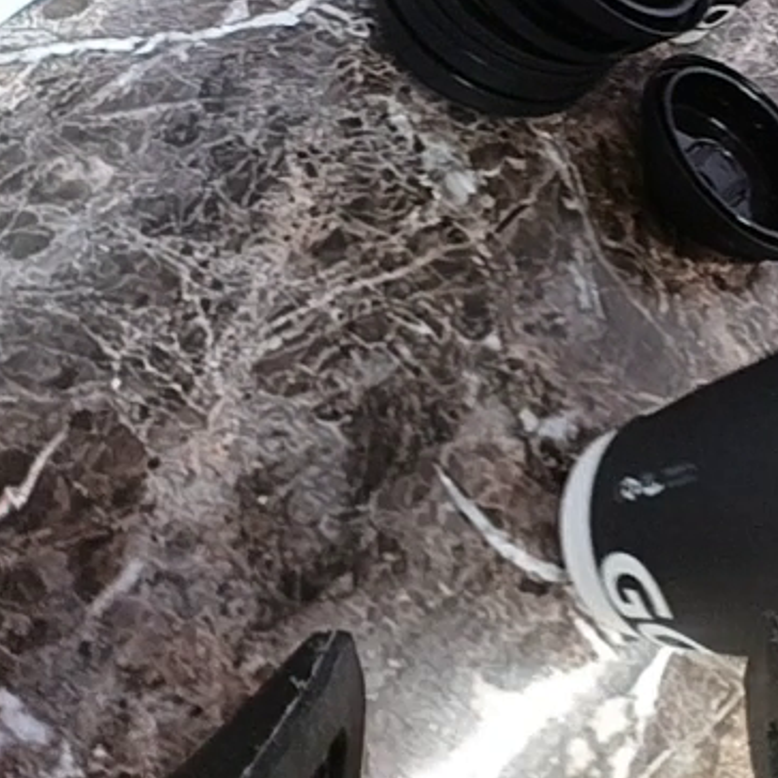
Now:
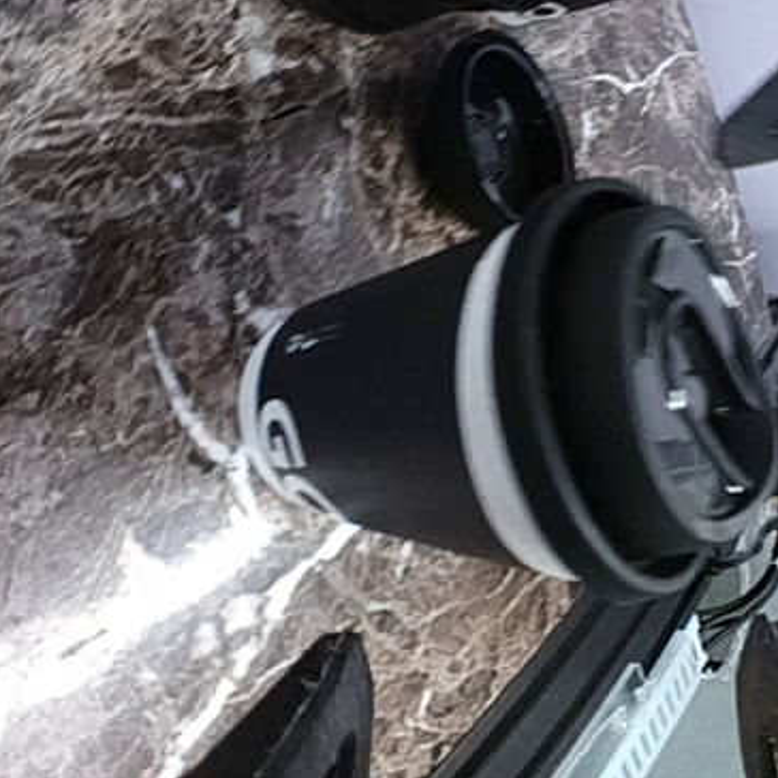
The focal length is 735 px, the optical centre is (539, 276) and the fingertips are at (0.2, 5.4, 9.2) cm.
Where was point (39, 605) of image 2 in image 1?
[402, 768]
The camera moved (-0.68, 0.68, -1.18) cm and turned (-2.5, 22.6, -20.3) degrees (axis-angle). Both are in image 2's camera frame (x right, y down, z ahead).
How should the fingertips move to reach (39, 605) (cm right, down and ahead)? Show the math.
In image 1: (402, 768)
Lens distortion: too large to triangulate
Estimated depth ≈ 13.2 cm
Right of the camera ≈ -11.7 cm
Down from the camera ≈ 7.7 cm
From the fingertips = (right, down, depth) − fingertips = (-11.7, 7.7, 13.2) − (0.2, 5.4, 9.2) = (-11.9, 2.3, 4.0) cm
Between the fingers? no
